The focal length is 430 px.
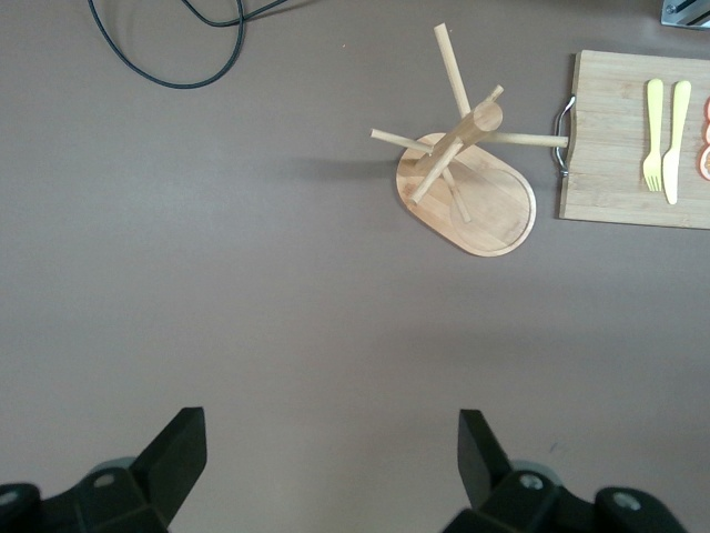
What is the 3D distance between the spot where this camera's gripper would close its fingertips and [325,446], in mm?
545

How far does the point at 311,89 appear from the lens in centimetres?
61.9

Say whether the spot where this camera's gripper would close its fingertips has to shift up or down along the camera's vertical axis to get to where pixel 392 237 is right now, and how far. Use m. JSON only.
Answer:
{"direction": "up", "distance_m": 0.113}

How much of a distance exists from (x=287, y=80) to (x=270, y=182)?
148 mm

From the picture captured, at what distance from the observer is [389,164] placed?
0.632 m

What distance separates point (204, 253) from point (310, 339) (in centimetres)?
20.1

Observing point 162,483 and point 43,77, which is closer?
point 162,483

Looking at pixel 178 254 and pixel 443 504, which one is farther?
pixel 443 504

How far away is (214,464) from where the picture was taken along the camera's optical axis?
662mm

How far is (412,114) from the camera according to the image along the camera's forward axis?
0.626 m

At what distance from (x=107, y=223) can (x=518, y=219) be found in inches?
23.82

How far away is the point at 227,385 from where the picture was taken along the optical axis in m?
0.652

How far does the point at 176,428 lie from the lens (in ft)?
0.434

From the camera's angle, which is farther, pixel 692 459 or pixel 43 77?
pixel 692 459

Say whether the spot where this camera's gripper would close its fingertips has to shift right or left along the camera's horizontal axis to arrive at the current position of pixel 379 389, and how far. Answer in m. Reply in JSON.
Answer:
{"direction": "right", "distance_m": 0.043}

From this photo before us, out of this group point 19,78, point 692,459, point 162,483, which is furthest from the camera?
point 692,459

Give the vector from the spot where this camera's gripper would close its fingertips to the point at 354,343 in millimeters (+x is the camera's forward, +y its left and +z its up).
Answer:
(488, -4, -47)

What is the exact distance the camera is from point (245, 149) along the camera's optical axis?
24.53 inches

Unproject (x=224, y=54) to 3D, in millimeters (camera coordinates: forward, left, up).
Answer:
(611, 192, 309)

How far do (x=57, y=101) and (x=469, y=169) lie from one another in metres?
0.600

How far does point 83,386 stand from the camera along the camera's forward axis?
2.117 ft

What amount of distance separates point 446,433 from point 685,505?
411 millimetres

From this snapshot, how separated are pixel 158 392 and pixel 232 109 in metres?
0.436

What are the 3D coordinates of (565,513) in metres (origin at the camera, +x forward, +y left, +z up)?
(0.099, -0.048, -0.056)

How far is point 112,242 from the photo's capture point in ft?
2.061

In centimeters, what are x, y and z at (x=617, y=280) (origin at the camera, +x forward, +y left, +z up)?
(65.7, -39.8, -1.4)

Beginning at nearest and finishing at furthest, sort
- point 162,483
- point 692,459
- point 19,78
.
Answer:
point 162,483
point 19,78
point 692,459
